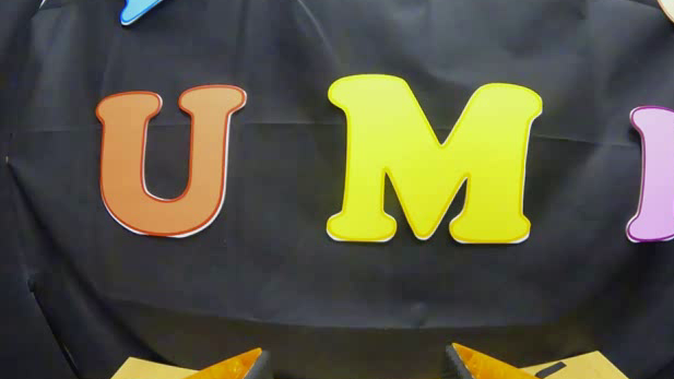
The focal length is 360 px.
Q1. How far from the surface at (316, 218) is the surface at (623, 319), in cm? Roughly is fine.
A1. 76 cm

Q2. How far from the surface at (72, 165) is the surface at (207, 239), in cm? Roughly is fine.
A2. 37 cm

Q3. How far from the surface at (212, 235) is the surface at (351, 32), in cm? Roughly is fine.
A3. 47 cm

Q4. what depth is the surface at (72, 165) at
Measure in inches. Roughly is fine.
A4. 23 in

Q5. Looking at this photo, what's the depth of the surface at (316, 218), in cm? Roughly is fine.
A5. 58 cm

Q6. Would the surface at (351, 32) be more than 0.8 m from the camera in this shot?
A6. no

